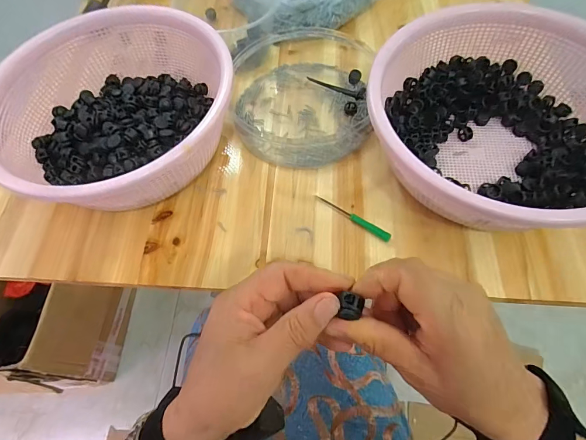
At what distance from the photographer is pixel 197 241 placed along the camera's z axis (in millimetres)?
411

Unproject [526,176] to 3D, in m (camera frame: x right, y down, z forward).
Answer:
(0.265, -0.049, 0.407)

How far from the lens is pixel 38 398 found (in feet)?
3.503

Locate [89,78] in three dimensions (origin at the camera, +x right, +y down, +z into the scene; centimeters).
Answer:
(-33.1, -22.9, 58.3)

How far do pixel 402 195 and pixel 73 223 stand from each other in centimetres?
39.6

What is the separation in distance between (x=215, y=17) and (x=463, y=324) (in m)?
0.614

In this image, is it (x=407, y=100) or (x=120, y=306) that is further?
(x=120, y=306)

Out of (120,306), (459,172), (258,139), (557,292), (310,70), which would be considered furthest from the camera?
(120,306)

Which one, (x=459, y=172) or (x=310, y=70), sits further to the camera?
(x=310, y=70)

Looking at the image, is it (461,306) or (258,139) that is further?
(258,139)

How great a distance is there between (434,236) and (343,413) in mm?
303

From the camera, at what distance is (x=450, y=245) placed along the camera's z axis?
0.388 metres

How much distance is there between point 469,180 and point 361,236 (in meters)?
0.148

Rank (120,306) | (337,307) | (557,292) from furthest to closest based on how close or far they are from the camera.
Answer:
(120,306)
(557,292)
(337,307)

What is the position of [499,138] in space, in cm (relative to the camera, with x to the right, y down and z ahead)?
(25.9, -10.2, 45.1)

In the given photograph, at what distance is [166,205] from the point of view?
0.437m

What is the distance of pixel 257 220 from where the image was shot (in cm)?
42.1

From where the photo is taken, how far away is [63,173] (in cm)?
42.0

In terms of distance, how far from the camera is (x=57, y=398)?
106.6 cm

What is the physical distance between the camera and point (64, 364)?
2.766 ft

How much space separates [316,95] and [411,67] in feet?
0.422

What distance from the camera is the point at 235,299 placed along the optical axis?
0.220 metres

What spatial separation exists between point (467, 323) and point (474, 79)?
38.5 cm
